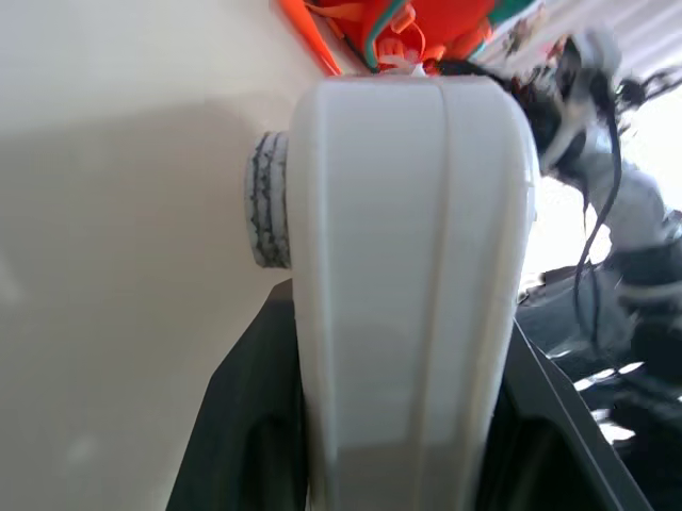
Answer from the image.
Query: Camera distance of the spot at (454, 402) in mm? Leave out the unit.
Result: 58
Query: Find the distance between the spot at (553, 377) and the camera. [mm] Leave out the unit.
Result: 64
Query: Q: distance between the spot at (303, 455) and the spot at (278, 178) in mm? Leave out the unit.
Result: 42
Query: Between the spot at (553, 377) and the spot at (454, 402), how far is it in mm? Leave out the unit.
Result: 18
